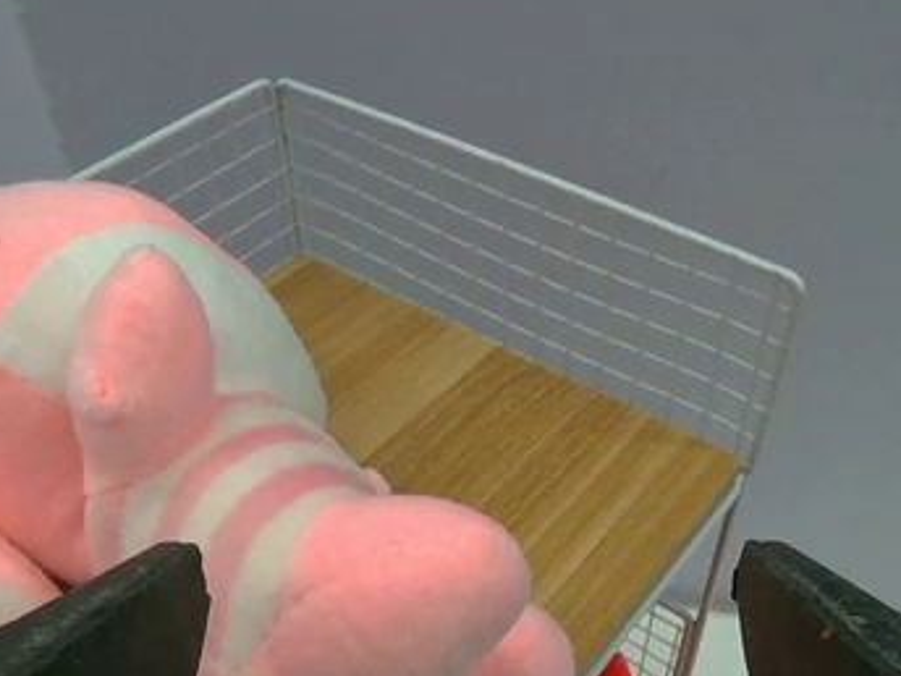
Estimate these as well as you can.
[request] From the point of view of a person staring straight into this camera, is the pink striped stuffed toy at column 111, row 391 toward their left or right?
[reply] right
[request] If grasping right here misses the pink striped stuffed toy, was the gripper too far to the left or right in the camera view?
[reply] right
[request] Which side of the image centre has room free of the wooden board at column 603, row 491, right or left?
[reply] left
